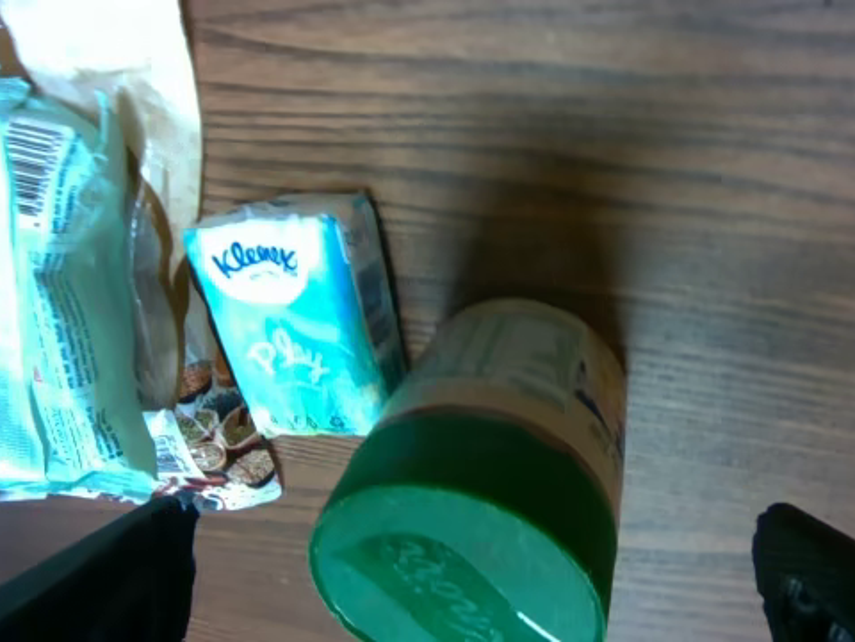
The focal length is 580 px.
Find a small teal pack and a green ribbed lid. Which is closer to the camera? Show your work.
Small teal pack: at (285, 257), depth ~ 16.2 cm
Green ribbed lid: at (464, 541), depth ~ 11.1 cm
Compare the depths: 11.1 < 16.2
Closer to the camera: green ribbed lid
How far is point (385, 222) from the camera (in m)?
0.178
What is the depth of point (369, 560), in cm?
12.2
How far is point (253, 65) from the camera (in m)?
0.165
